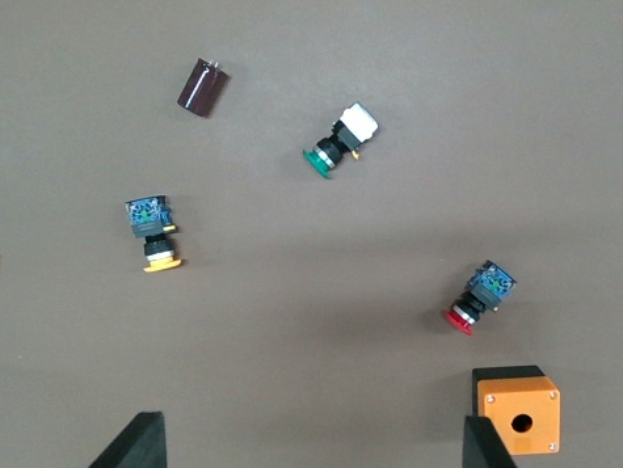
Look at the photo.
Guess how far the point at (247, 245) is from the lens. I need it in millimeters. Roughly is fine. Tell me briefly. About 566 millimetres.
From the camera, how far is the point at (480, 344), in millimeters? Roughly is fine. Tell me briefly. Roughly 556 millimetres from the viewpoint.
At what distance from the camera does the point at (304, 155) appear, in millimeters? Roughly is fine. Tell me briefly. Depth: 522 millimetres.
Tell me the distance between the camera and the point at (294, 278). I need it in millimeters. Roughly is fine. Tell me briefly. About 566 millimetres.
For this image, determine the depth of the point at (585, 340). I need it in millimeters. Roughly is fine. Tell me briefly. Around 542 millimetres.
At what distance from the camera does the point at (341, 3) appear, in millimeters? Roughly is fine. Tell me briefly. Close to 514 millimetres.
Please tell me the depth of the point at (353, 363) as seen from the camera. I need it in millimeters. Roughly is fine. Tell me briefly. About 575 millimetres from the camera.
